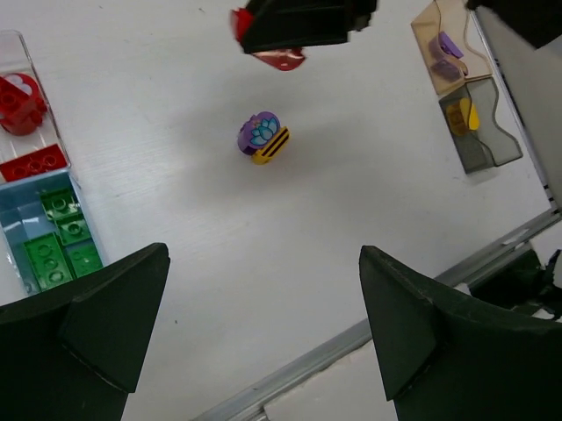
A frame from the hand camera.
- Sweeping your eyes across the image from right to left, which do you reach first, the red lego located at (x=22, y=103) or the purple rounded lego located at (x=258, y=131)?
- the purple rounded lego
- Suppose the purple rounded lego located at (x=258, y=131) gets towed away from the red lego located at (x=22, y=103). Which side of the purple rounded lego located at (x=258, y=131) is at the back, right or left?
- left
